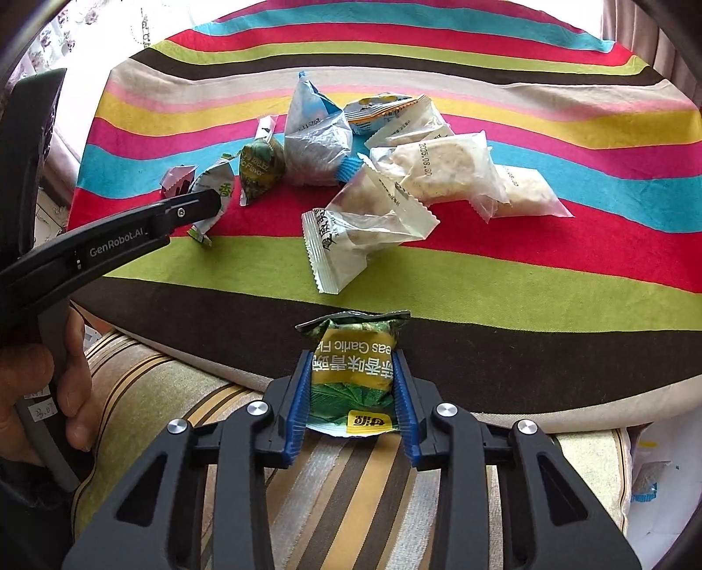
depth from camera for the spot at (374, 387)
Approximately 10.3 cm
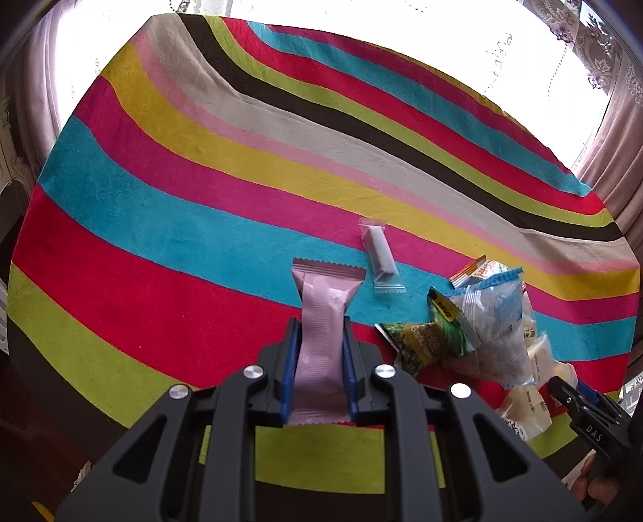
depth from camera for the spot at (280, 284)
Approximately 16.5 cm
